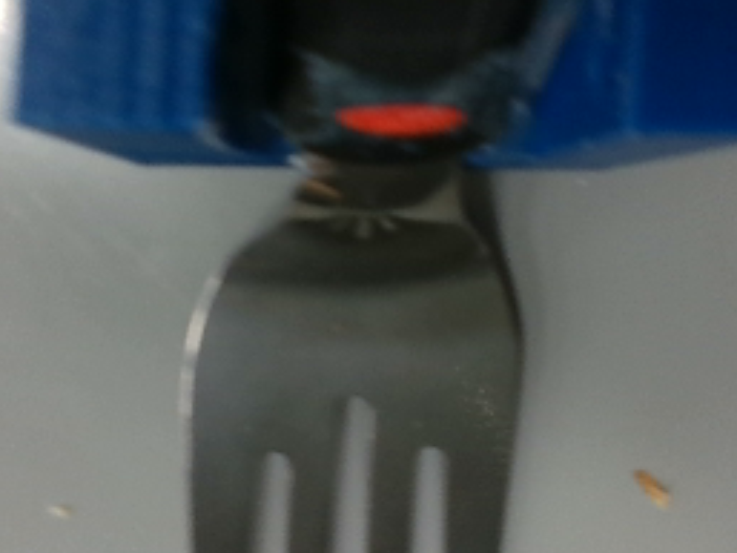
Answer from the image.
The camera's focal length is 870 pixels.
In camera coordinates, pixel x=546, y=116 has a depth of 3 inches.
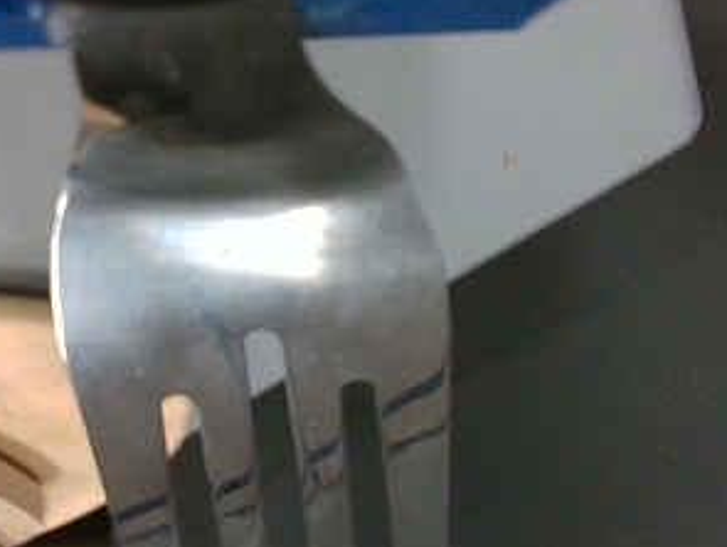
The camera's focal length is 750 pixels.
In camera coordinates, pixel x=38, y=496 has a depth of 9 inches.
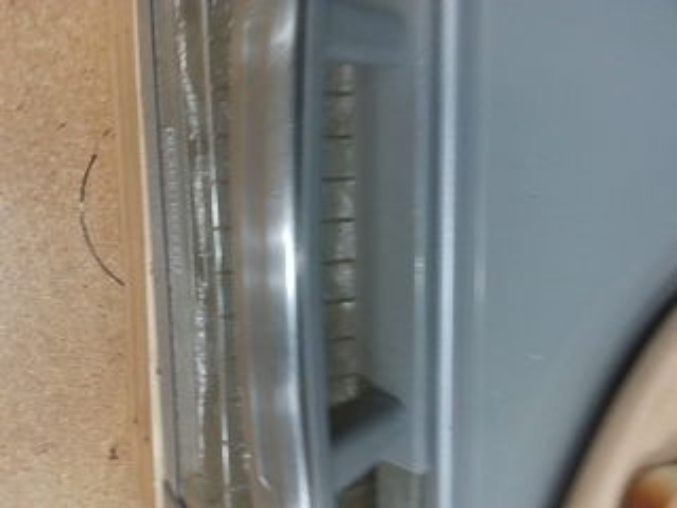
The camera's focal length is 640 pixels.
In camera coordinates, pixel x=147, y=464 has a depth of 14 inches.
